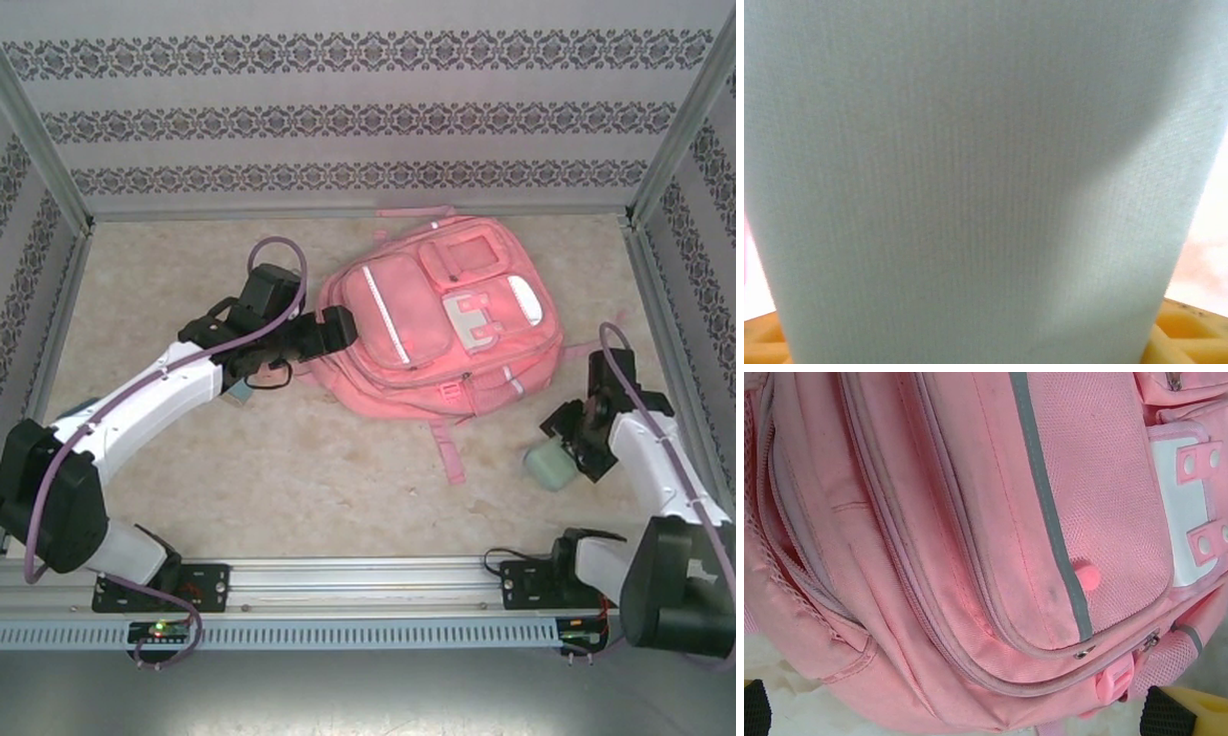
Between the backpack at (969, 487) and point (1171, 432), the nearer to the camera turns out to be the backpack at (969, 487).
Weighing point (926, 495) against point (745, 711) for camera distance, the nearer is point (745, 711).
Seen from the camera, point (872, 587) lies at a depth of 17.2 centimetres.
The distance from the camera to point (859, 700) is 21.2 centimetres.
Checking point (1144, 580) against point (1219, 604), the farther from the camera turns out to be point (1219, 604).
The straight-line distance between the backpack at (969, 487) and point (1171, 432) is 17.7 centimetres.
